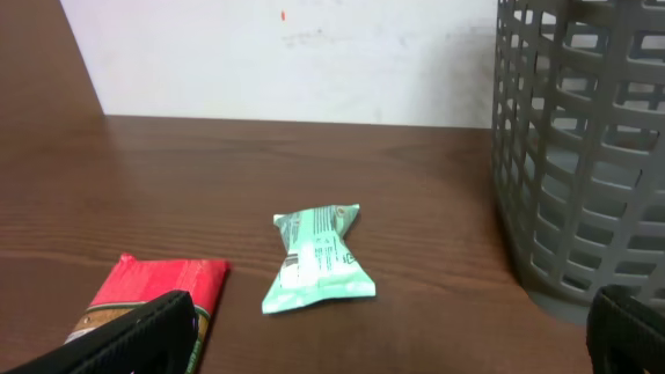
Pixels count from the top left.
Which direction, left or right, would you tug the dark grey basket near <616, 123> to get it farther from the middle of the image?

right

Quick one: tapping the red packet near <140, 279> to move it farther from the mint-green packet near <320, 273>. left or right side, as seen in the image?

right

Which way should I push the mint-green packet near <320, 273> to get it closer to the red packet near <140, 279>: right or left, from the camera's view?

left

